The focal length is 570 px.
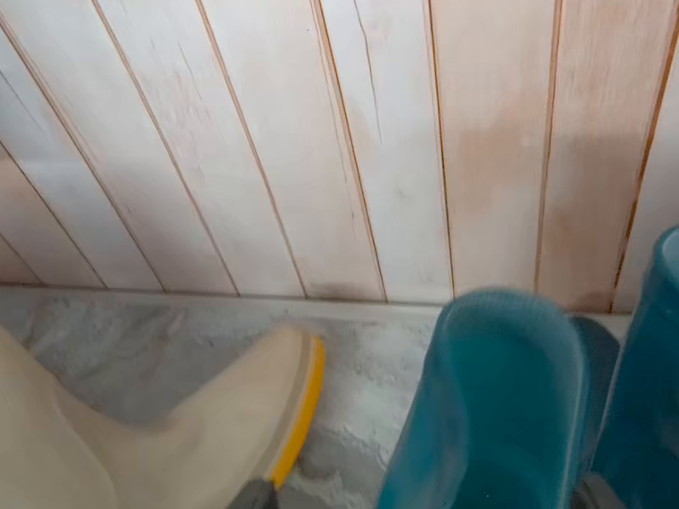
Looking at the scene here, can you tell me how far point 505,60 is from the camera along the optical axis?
331 millimetres

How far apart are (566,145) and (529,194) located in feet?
0.17

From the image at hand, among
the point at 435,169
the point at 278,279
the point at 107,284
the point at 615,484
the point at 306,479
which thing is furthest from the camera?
the point at 107,284

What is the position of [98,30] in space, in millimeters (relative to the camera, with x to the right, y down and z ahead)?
(-161, -144, 405)

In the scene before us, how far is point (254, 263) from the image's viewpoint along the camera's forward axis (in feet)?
1.81

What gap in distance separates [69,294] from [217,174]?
24.1 centimetres

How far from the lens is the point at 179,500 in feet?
1.21

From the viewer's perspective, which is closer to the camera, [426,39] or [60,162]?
[426,39]

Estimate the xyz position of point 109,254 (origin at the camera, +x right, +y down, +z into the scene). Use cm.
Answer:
(-21.6, -0.5, 59.8)

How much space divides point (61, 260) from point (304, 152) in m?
0.32

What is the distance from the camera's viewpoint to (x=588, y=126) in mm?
345

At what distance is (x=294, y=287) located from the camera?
1.858ft

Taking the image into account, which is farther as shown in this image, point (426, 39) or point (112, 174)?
point (112, 174)

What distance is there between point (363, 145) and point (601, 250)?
0.651 ft

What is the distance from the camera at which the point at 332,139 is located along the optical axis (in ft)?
1.38

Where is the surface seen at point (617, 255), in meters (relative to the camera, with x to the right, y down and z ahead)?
(0.215, 0.001, 0.417)

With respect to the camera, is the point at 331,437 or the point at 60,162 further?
the point at 60,162

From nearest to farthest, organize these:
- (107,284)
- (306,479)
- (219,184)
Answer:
(306,479) < (219,184) < (107,284)

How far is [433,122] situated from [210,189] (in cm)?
20.7

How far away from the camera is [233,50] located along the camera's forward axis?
0.39m

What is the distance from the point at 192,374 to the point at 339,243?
16.6 cm

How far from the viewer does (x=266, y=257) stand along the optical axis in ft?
1.78

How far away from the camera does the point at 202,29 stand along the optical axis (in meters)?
0.38
